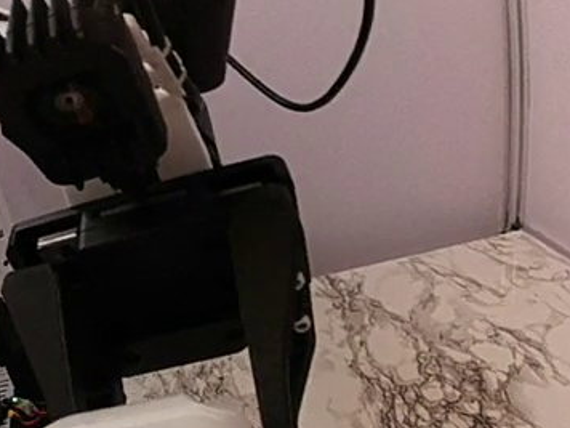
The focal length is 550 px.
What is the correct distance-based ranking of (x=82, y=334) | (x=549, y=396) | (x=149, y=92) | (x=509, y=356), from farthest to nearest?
(x=509, y=356)
(x=549, y=396)
(x=82, y=334)
(x=149, y=92)

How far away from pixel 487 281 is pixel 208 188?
63.8 centimetres

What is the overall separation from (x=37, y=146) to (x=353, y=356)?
525 mm

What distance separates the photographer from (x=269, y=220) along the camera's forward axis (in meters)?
0.162

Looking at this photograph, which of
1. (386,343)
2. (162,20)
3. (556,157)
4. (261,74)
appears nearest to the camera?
(162,20)

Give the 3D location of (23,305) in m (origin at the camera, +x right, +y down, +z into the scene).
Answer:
(-0.079, 0.027, 0.152)

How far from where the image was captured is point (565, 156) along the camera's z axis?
796 millimetres

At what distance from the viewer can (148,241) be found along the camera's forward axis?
0.540 feet

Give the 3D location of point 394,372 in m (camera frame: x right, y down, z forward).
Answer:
(0.120, 0.168, 0.570)

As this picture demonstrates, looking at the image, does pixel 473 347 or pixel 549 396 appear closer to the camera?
pixel 549 396

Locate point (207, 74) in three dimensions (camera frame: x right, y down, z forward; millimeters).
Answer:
(-31, -57, 219)

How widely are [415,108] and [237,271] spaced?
74.6 centimetres

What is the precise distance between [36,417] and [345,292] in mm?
427

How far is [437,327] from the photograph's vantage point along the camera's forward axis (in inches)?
25.24

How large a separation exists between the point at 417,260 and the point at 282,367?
2.290ft

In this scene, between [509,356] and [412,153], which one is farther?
[412,153]

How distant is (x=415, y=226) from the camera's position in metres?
0.905

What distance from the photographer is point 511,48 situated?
0.853m

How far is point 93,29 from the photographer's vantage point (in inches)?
4.36

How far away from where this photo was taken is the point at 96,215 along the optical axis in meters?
0.175

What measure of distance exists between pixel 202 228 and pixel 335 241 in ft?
2.321

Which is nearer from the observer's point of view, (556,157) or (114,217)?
(114,217)

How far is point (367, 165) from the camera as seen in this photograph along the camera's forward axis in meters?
0.848
